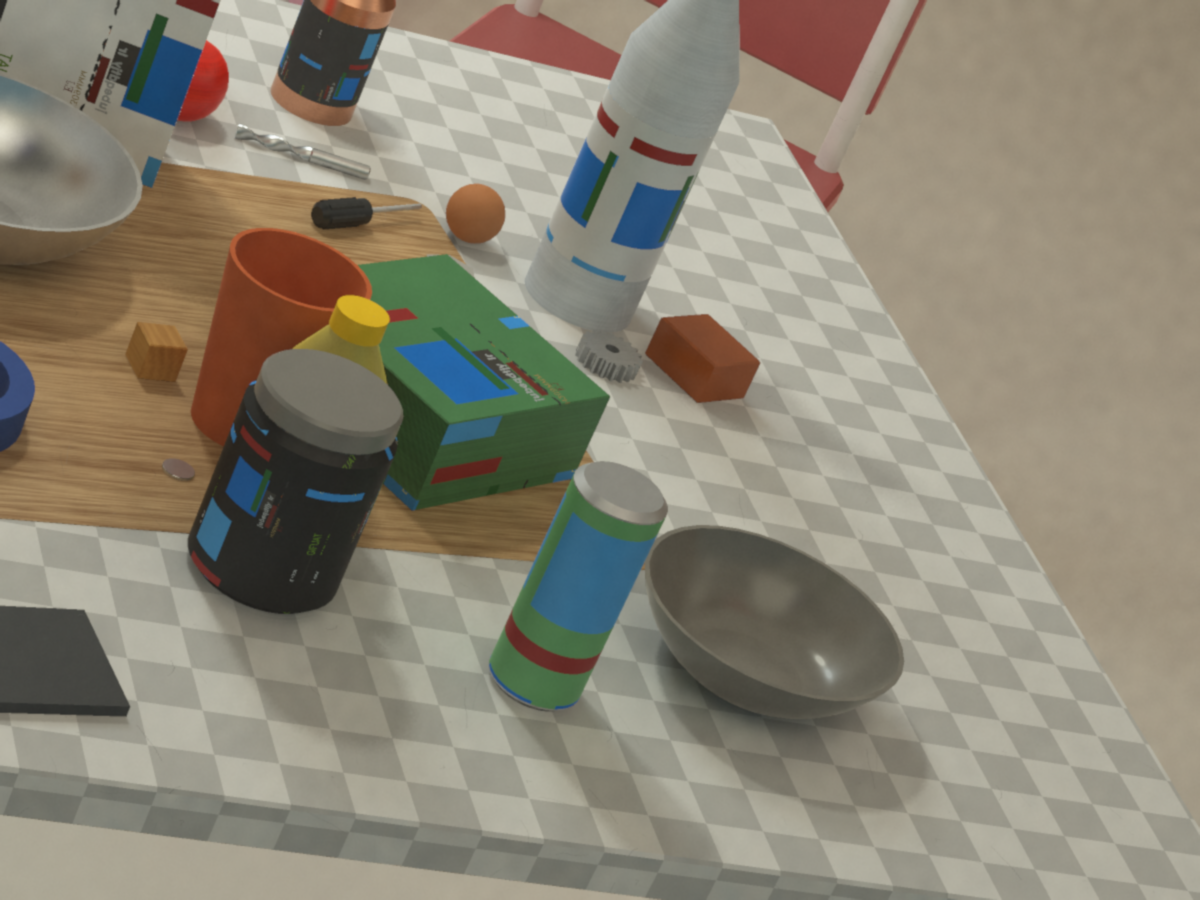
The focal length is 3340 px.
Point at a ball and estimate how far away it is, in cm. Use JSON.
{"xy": [475, 213], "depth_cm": 220.0}
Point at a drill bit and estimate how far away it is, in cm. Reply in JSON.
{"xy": [307, 153], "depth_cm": 223.2}
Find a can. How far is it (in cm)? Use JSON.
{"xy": [577, 585], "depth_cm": 174.5}
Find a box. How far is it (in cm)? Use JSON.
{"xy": [474, 389], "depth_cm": 192.5}
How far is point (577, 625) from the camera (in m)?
1.757
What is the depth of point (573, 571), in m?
1.743
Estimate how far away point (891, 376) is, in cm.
230.6
